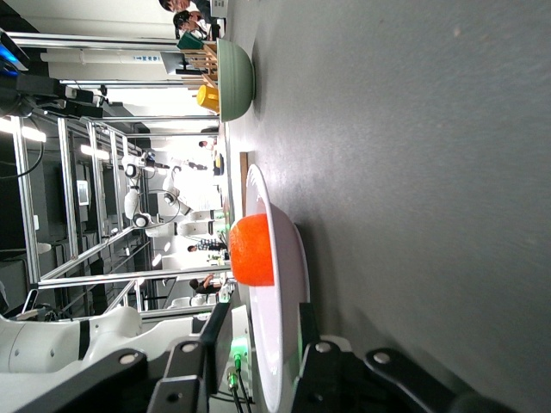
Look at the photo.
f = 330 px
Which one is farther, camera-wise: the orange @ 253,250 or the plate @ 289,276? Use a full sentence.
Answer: From the camera's viewpoint, the farther of the orange @ 253,250 and the plate @ 289,276 is the orange.
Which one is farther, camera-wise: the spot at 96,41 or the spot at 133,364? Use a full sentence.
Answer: From the camera's viewpoint, the farther of the spot at 96,41 and the spot at 133,364 is the spot at 96,41.
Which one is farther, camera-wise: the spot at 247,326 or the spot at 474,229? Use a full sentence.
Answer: From the camera's viewpoint, the farther of the spot at 247,326 and the spot at 474,229 is the spot at 247,326.
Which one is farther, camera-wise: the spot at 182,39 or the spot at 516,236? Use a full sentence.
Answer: From the camera's viewpoint, the farther of the spot at 182,39 and the spot at 516,236 is the spot at 182,39.
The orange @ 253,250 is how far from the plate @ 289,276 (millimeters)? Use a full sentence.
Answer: From the plate @ 289,276 to the orange @ 253,250 it is 47mm.
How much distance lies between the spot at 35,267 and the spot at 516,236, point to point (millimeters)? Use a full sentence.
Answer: Measured point to point, the spot at 35,267 and the spot at 516,236 are 2459mm apart.
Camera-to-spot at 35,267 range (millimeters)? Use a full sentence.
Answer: Looking through the camera, the spot at 35,267 is about 1984mm away.
